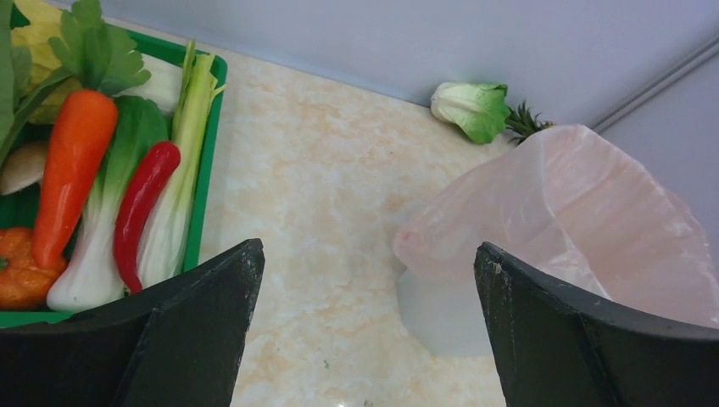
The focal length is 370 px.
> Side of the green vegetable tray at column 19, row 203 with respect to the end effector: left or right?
left
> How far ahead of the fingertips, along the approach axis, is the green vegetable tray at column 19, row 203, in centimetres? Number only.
15.0
